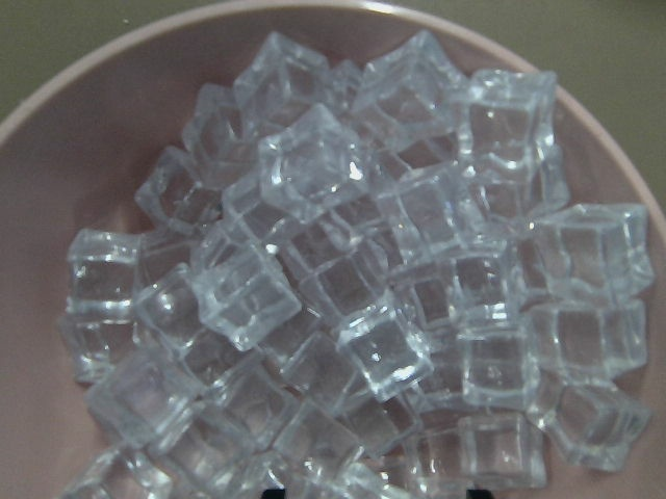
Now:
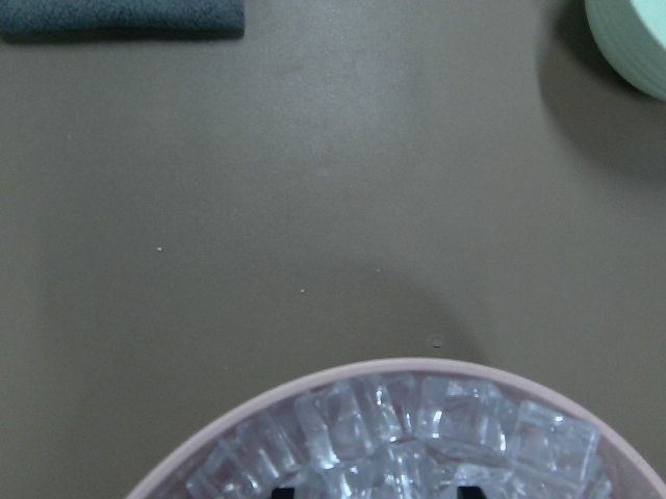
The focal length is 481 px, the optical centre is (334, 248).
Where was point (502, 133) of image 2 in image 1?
out of view
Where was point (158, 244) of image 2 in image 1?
[125, 20]
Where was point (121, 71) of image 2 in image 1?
out of view
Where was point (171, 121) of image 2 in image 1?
out of view
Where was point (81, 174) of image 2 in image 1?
out of view
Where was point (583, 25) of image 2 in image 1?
out of view
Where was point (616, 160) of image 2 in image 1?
out of view
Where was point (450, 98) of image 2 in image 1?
out of view
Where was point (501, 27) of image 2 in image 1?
out of view
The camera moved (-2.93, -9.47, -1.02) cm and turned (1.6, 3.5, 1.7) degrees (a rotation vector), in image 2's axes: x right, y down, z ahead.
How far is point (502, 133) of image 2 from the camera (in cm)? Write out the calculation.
In image 1: out of view, so can't triangulate
Depth by eye ≈ 26.1 cm
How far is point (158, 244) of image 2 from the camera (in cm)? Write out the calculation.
In image 1: (125, 20)
Lens distortion: small
Corrected for the turn = (125, 20) rotated by (-1.6, -3.5, -1.7) degrees = (85, 37)
Parallax in y = 37 - 244 = -207 px
Pixels from centre = 37 - 248 = -211 px
Depth = (focal length * move down - pixels from centre * move ahead) / parallax = (481 * (-9.47) - (-211) * (-1.02)) / (-207) = (-4555.07 - 215.22) / (-207) = -4770.29 / (-207) = 23.0 cm
